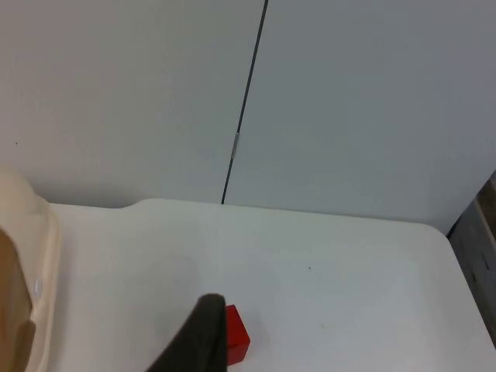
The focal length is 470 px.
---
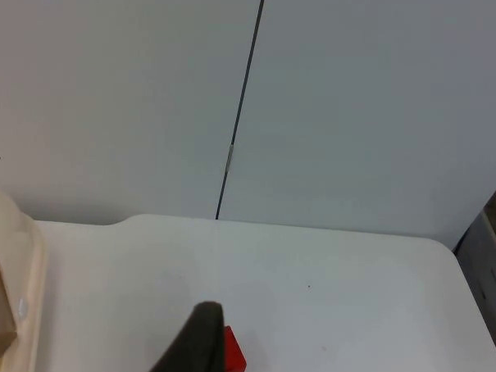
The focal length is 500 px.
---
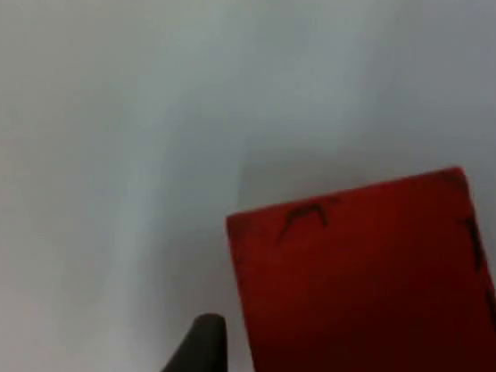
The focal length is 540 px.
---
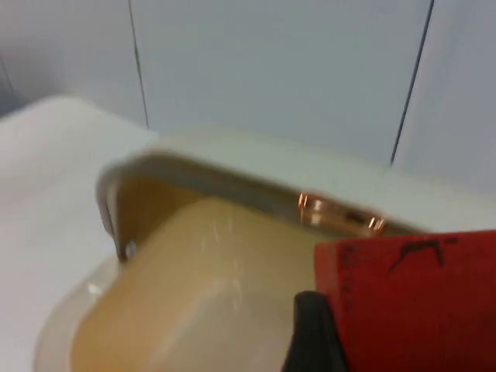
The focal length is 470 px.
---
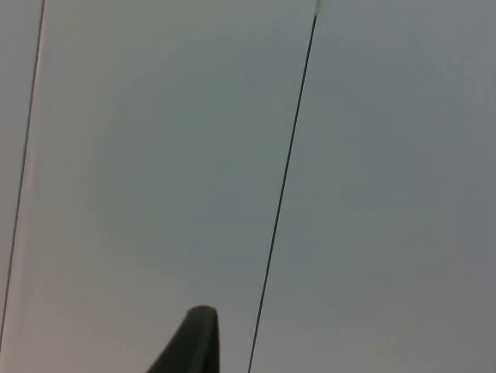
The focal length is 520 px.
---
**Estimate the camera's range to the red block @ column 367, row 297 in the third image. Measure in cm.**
approximately 10.3 centimetres

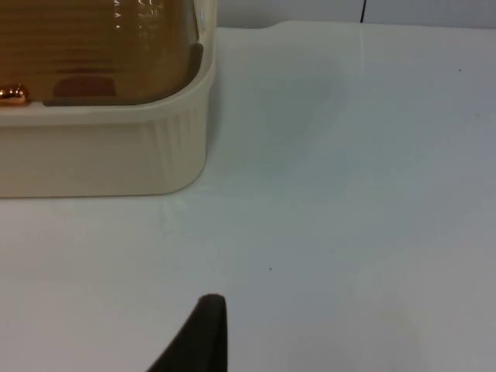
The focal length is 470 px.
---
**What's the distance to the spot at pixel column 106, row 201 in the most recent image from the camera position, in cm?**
approximately 49.9 centimetres

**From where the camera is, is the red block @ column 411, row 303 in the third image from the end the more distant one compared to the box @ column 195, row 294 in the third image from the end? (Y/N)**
N

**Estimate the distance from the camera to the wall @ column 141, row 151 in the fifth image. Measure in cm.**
approximately 78.0 centimetres

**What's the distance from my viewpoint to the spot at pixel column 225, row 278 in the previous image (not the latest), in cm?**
approximately 81.0 centimetres

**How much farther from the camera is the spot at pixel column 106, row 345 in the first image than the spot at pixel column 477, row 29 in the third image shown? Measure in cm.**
38.6 centimetres

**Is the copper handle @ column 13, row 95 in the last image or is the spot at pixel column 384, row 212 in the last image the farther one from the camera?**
the spot at pixel column 384, row 212 in the last image

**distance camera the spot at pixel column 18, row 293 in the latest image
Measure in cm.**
approximately 42.9 centimetres

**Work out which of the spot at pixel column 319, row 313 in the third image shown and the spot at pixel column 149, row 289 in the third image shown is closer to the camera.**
the spot at pixel column 319, row 313 in the third image shown

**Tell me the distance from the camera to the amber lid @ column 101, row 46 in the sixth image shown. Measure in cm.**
approximately 38.3 centimetres

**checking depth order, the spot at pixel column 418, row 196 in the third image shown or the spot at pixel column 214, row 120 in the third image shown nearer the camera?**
the spot at pixel column 418, row 196 in the third image shown

